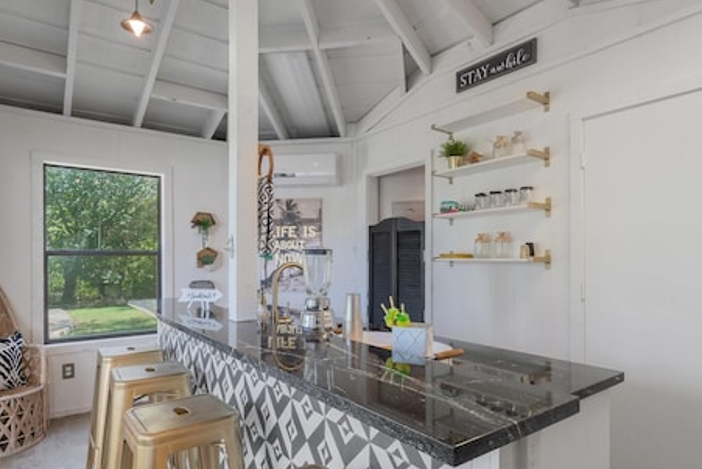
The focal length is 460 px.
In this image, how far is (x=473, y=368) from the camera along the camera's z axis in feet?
4.74

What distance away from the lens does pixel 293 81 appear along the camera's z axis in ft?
13.9

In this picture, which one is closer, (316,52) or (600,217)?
(600,217)

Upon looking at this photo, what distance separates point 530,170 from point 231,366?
2.15 m

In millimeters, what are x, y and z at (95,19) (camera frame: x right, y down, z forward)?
(-1755, -1477, 3364)

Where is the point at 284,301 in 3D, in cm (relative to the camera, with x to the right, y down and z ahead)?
(-69, 71, 483)

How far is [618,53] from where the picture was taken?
2.50 metres

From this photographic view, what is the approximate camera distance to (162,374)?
2144 millimetres

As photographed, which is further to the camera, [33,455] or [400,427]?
[33,455]

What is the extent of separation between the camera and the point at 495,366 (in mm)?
1467

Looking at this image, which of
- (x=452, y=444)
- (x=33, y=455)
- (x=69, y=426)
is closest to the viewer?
(x=452, y=444)

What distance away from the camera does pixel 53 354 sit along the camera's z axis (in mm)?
3952

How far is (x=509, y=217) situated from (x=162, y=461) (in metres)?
2.45

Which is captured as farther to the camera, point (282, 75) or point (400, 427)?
point (282, 75)

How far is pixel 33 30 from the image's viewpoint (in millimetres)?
3386

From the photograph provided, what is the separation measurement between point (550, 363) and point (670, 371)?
1.23 metres

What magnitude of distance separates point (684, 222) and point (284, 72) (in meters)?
3.23

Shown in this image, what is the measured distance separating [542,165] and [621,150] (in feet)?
1.60

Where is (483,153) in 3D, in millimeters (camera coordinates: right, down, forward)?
(947, -571, 3264)

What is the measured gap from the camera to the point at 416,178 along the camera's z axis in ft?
15.0

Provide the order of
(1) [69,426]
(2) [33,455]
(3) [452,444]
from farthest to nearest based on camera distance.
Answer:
(1) [69,426] > (2) [33,455] > (3) [452,444]

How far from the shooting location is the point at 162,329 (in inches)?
129

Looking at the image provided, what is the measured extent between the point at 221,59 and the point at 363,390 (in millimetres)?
3385
